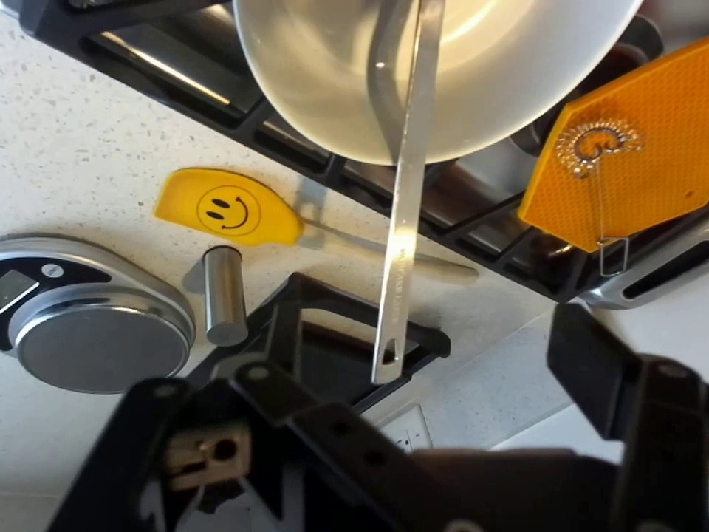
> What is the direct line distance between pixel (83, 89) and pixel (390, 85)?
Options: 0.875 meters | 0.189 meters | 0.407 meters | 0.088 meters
0.189 meters
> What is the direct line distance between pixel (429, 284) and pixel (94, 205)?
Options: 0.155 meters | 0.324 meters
0.324 meters
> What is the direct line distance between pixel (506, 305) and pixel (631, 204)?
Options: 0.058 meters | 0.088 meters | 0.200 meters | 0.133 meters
0.200 meters
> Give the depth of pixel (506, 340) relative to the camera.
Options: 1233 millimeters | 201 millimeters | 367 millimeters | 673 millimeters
673 millimeters
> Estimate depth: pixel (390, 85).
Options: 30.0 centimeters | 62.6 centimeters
30.0 centimeters
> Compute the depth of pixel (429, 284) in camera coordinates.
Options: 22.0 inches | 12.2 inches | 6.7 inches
22.0 inches
